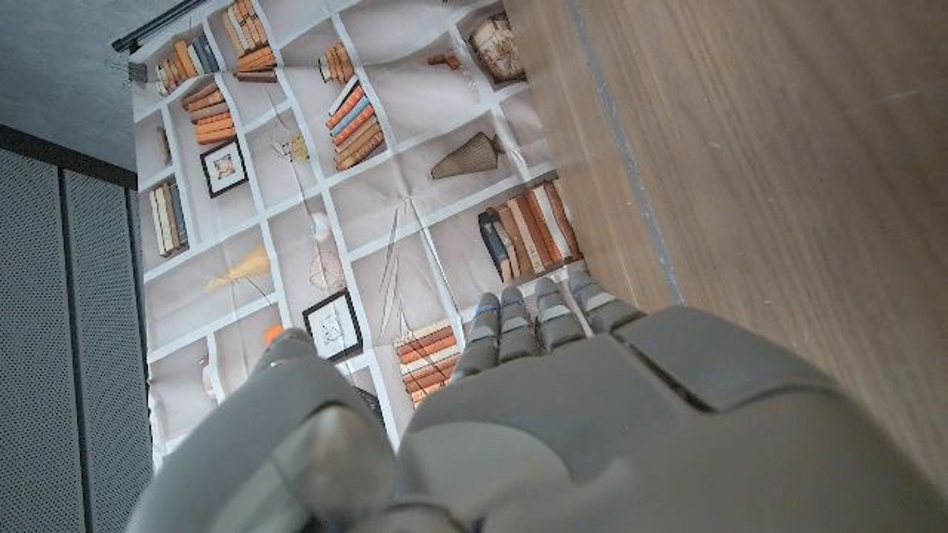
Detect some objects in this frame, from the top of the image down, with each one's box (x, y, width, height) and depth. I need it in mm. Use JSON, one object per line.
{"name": "bookshelf print backdrop", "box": [132, 0, 423, 465], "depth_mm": 657}
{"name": "black backdrop rod", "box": [111, 0, 93, 53], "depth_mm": 854}

